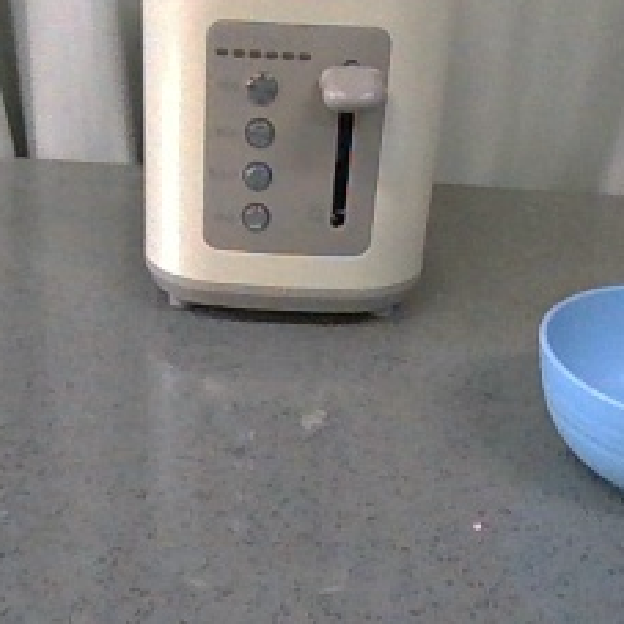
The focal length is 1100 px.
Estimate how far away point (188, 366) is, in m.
0.545
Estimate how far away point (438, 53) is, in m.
0.510
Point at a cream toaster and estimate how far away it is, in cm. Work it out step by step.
Pixel: (295, 17)
Edges: (147, 99), (438, 111)
Size in pixels = sqrt((438 - 147)**2 + (111 - 99)**2) = 291 px
Actual size ~ 14.0 cm
Depth = focal length * actual size / size in pixels = 1100 * 14.0 / 291 = 52.9 cm
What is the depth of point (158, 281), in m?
0.583
